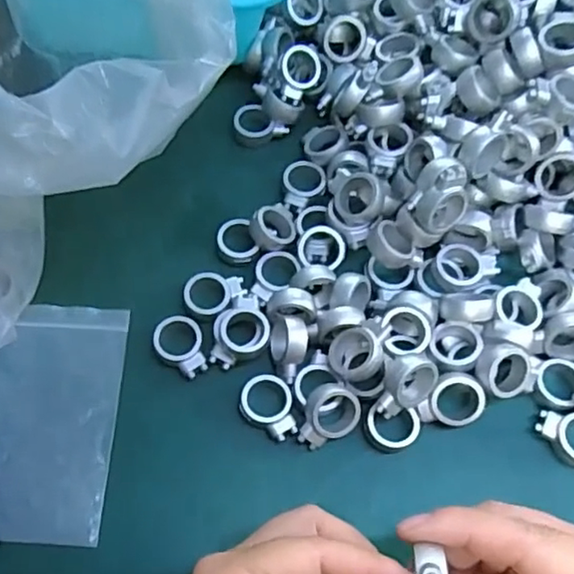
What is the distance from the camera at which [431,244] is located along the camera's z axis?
34.0 centimetres

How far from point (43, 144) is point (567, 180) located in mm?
294

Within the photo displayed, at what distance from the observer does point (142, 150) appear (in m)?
0.269

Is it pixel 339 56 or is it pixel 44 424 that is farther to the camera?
pixel 339 56

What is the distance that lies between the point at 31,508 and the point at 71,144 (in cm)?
17.0

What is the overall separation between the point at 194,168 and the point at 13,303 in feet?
0.438

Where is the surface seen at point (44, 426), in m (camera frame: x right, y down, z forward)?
(-0.123, 0.071, 0.288)

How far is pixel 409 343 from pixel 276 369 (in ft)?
0.233

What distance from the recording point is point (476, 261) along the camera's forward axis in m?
0.340

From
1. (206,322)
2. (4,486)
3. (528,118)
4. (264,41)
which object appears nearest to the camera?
(4,486)

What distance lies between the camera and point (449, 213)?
0.338 meters

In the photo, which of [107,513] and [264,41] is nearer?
[107,513]

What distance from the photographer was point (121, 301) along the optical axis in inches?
13.01

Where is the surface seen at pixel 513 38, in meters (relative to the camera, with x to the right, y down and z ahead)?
(0.121, -0.133, 0.359)

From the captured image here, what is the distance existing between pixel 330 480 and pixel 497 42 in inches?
10.10

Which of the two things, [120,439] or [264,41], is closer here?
[120,439]

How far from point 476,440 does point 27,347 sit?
0.237 m

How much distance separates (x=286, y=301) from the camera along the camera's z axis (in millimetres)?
317

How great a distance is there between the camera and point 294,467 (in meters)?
0.295

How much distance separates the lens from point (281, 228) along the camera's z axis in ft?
1.153

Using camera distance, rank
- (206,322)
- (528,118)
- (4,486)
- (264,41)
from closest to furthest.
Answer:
(4,486) → (206,322) → (528,118) → (264,41)

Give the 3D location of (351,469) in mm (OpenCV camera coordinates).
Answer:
(31, 91, 297)

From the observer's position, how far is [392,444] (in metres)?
0.296
